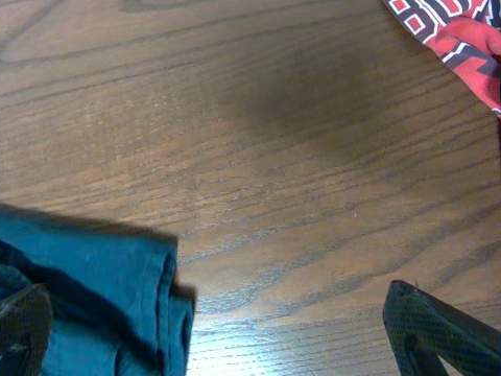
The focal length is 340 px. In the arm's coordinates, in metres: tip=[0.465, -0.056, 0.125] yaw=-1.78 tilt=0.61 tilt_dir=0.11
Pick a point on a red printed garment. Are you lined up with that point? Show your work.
Red printed garment: at (458, 26)
Spot straight below the gripper: (259, 269)
Gap right in the image ≈ 0.120 m
Gap up in the image ≈ 0.144 m
Image right, in the arm's axes = (cos(yaw), sin(yaw)) = (cos(-1.78), sin(-1.78)) = (-0.208, -0.978)
Image up, in the arm's axes = (-sin(yaw), cos(yaw)) = (0.978, -0.208)
Move = gap right · image right + gap up · image up = 0.120 · (-0.208, -0.978) + 0.144 · (0.978, -0.208) = (0.116, -0.147) m
Target = tip + move = (0.465, -0.056) + (0.116, -0.147) = (0.581, -0.203) m
Distance to move = √(0.116² + (-0.147)²) = 0.187 m
Lined up (within 0.02 m)? 0.187 ≥ 0.02, so no
